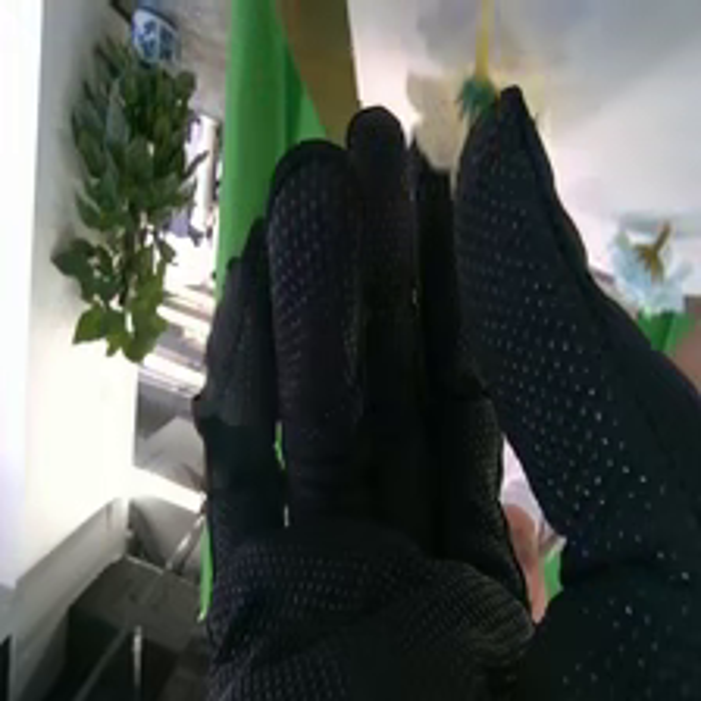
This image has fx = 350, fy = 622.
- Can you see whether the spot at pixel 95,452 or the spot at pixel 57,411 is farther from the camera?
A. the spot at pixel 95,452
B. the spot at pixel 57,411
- A. the spot at pixel 95,452
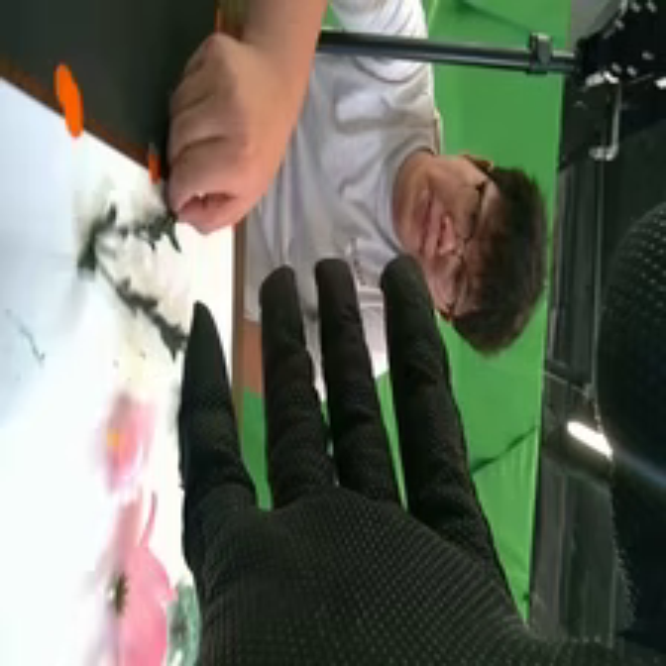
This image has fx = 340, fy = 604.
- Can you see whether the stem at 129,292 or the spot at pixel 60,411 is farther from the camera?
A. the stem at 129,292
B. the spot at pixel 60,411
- A. the stem at 129,292
